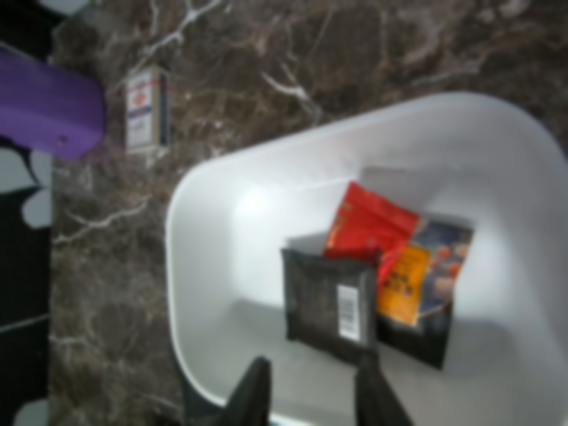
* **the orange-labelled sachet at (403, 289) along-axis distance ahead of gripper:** 0.069 m
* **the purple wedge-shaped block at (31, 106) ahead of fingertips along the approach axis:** 0.255 m
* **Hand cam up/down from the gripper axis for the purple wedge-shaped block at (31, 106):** up
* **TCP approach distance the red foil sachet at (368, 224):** 0.089 m
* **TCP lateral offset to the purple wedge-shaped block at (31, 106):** 0.336 m left
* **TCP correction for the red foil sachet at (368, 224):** 0.039 m right, 0.013 m up
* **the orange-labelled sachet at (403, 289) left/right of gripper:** right
